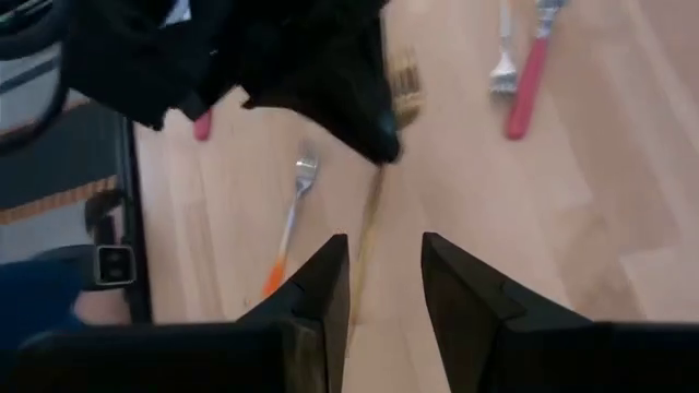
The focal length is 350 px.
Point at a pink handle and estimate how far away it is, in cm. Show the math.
Pixel: (522, 109)
Opposite edges: (513, 138), (544, 37)
Apparent size = √((544 - 513)² + (138 - 37)²) = 106 px
Real size ≈ 10.2 cm
Depth = focal length × real size / apparent size = 350 × 10.2 / 106 = 33.7 cm
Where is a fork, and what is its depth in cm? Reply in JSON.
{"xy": [307, 164], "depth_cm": 37.8}
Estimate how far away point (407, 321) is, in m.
0.325
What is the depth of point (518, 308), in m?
0.062
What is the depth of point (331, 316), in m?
0.073
